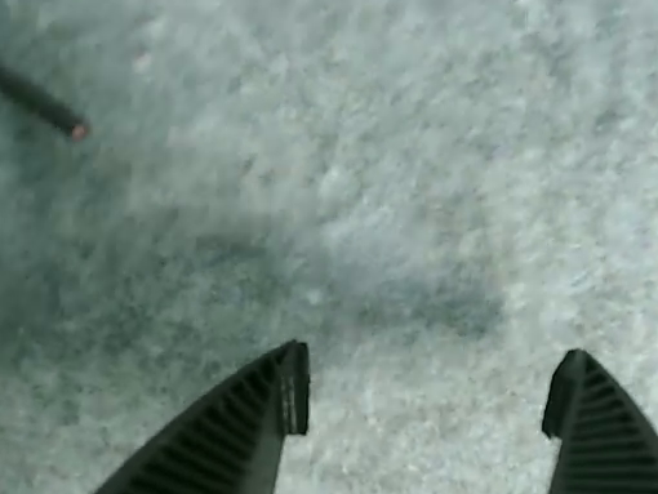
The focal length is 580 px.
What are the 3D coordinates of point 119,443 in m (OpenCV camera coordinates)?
(-0.051, 0.048, 0.144)

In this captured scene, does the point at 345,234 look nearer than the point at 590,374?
No

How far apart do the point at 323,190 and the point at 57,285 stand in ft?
0.218

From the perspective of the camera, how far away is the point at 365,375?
0.139 meters

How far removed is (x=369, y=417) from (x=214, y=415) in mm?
51

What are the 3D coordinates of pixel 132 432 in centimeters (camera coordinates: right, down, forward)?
(-4.8, 4.5, 14.4)

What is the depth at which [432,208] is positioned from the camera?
5.27 inches

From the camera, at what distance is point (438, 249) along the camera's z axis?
5.31 inches

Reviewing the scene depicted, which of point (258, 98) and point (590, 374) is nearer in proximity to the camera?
point (590, 374)

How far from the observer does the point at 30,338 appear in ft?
0.467

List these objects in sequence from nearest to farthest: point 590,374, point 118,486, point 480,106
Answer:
point 118,486 → point 590,374 → point 480,106

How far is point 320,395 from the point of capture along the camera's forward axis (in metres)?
0.140

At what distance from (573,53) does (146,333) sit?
118 mm

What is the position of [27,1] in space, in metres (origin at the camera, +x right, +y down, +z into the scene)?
(-0.068, -0.055, 0.135)

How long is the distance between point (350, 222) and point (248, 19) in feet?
0.167

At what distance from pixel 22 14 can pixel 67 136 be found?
2.9 cm

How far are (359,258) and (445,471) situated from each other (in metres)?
0.056

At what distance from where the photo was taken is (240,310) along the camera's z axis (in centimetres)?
13.9

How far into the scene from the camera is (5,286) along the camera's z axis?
14.1 cm

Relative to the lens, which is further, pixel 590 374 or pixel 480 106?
pixel 480 106

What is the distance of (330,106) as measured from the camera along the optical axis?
13.3 cm

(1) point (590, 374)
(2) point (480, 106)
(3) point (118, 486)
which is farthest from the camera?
(2) point (480, 106)

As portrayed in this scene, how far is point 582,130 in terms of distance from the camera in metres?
0.130
